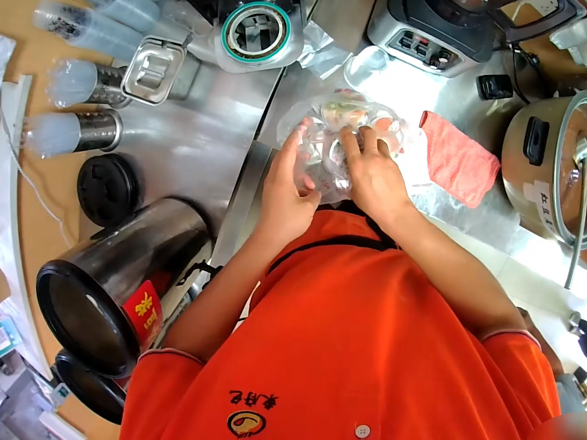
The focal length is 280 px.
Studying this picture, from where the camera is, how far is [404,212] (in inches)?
14.87

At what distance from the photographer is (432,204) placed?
65.4 centimetres

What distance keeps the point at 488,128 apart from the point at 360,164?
1.568 ft

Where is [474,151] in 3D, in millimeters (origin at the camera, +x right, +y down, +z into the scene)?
(461, -174, 588)

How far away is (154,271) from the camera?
0.455 meters

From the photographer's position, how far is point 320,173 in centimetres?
50.4

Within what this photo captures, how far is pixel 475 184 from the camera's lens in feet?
2.013

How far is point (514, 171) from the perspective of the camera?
50.6 cm

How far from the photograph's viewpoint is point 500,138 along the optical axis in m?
0.573

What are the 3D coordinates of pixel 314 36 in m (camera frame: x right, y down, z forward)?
(0.045, -0.415, 0.532)

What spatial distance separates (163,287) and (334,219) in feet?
1.137

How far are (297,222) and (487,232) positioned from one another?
627 millimetres

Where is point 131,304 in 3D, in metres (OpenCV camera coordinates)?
(-0.233, 0.122, 0.339)

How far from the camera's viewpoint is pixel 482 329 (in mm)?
299

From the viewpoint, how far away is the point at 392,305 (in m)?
0.316

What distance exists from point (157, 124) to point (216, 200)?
357 millimetres

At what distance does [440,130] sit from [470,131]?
4.02 inches
